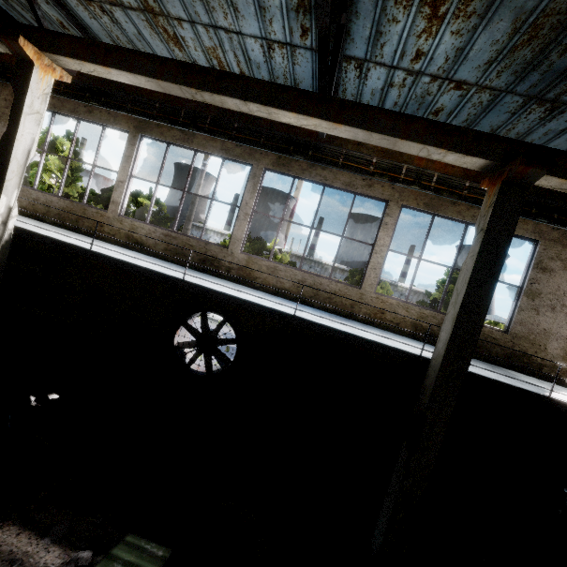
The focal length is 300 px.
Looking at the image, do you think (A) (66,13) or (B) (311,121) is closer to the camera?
(B) (311,121)

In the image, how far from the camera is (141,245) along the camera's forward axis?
9345mm

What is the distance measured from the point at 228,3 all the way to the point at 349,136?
11.5ft

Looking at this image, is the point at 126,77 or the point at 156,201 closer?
the point at 126,77

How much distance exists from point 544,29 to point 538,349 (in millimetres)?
7232

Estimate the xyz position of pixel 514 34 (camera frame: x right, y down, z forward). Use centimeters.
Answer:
(368, -399, 475)

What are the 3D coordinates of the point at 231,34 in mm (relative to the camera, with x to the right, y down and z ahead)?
(-1170, -5534, 6623)

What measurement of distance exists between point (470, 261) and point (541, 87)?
140 inches

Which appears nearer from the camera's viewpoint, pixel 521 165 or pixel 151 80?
pixel 521 165

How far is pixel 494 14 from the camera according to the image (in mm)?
4550

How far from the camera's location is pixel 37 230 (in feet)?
24.3

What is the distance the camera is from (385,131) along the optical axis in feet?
17.9

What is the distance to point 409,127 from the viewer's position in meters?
5.41

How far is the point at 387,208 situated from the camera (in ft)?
27.7

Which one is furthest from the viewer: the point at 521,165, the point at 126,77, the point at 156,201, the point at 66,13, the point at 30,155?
the point at 156,201

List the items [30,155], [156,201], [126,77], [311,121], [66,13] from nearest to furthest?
1. [311,121]
2. [126,77]
3. [30,155]
4. [66,13]
5. [156,201]

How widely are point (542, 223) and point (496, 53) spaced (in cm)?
488

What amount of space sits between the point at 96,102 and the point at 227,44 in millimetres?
5112

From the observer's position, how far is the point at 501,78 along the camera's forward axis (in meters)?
5.62

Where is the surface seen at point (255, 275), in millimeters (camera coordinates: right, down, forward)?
(-843, -249, 8932)

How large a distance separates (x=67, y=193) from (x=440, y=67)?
111ft

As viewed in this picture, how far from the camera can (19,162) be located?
6.58 m

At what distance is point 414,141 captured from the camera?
5.40 metres
